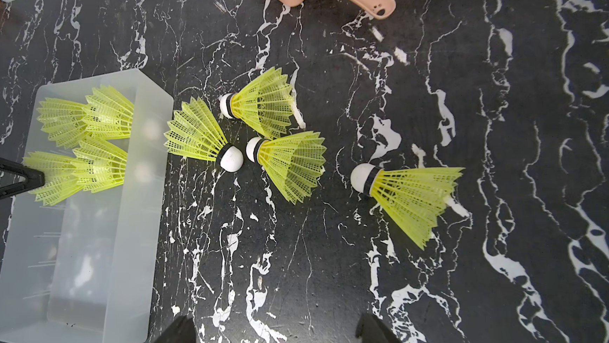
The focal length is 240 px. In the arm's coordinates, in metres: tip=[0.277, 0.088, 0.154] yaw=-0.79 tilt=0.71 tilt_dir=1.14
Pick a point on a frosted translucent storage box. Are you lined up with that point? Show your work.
Frosted translucent storage box: at (72, 309)
Spot straight below the gripper: (320, 277)
Offset right in the image ~ -0.329 m
Offset up in the image ~ -0.054 m
Image right, in the arm's axes = (cos(yaw), sin(yaw)) = (cos(-0.79), sin(-0.79)) = (0.704, -0.710)
Image up, in the arm's axes = (-sin(yaw), cos(yaw)) = (0.710, 0.704)
Move = offset right * image right + offset up * image up = -0.329 * (0.704, -0.710) + (-0.054) * (0.710, 0.704) = (-0.270, 0.196) m
Target = tip + move = (0.277, 0.088) + (-0.270, 0.196) = (0.007, 0.284) m
Distance to move = sqrt((-0.270)**2 + 0.196**2) = 0.334 m
Lined up (within 0.02 m)? 0.334 >= 0.02, so no
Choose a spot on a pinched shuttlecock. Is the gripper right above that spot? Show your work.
Pinched shuttlecock: at (410, 193)
Spot straight below the gripper: (320, 277)
Offset right in the image ~ 0.075 m
Offset up in the image ~ 0.068 m
Image right, in the arm's axes = (cos(yaw), sin(yaw)) = (cos(-0.79), sin(-0.79)) = (0.704, -0.710)
Image up, in the arm's axes = (-sin(yaw), cos(yaw)) = (0.710, 0.704)
Move = offset right * image right + offset up * image up = 0.075 * (0.704, -0.710) + 0.068 * (0.710, 0.704) = (0.101, -0.005) m
Target = tip + move = (0.277, 0.088) + (0.101, -0.005) = (0.378, 0.083) m
Distance to move = sqrt(0.101**2 + (-0.005)**2) = 0.101 m
Lined up (within 0.02 m)? 0.101 >= 0.02, so no
